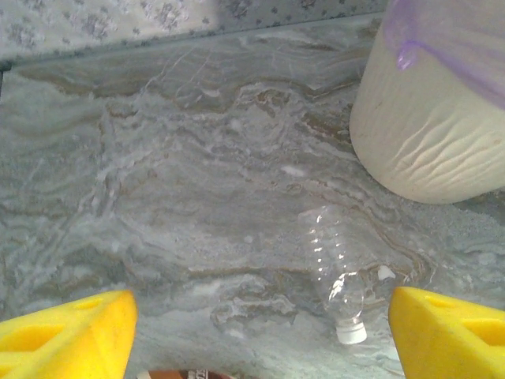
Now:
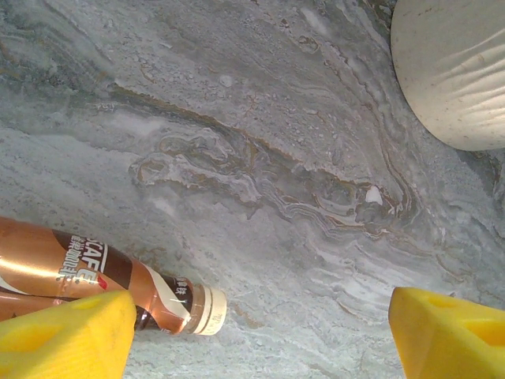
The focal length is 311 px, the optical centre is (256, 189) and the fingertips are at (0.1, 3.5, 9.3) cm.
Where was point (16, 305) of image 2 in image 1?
out of view
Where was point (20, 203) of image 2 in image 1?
[162, 356]
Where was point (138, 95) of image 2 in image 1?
[202, 271]
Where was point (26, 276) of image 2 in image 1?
out of view
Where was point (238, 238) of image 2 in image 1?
[289, 340]
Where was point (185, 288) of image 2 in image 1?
out of view
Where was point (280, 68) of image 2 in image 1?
[280, 214]
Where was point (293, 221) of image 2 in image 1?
[325, 315]
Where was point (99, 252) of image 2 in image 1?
[203, 377]
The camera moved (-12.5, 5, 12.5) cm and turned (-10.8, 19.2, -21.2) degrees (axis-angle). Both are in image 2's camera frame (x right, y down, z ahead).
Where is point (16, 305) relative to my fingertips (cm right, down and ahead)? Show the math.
Match in image 1: out of view, so can't triangulate
Depth by eye ~ 14.7 cm
Right of the camera ~ -11.5 cm
Down from the camera ~ 5.6 cm
From the fingertips = (right, down, depth) - fingertips = (-11.5, 5.6, 14.7) - (0.1, 3.5, 9.3) = (-11.6, 2.1, 5.4) cm
Would the fingertips close on that exact spot? no
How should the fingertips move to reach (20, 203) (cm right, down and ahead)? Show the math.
Match in image 1: (162, 356)
Lens distortion: too large to triangulate
Depth by eye ~ 20.0 cm
Right of the camera ~ -15.4 cm
Down from the camera ~ 0.9 cm
From the fingertips = (right, down, depth) - fingertips = (-15.4, 0.9, 20.0) - (0.1, 3.5, 9.3) = (-15.5, -2.6, 10.7) cm
Would the fingertips close on that exact spot? no
